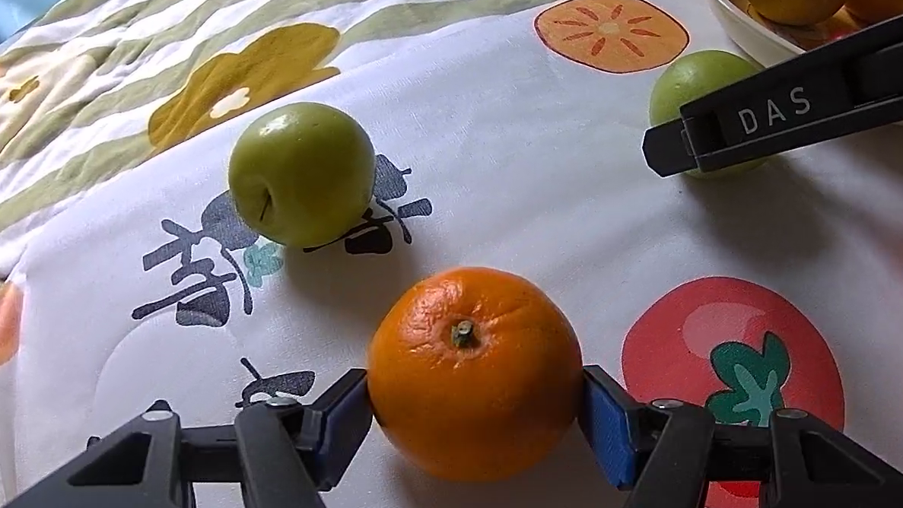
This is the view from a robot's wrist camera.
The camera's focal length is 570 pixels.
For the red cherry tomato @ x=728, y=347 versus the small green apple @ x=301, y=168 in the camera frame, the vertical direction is down.
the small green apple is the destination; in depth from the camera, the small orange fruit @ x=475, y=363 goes farther
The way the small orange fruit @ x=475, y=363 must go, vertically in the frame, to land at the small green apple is up.
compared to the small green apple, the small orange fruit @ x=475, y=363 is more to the right in this shot.
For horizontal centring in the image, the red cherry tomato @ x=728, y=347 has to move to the left.
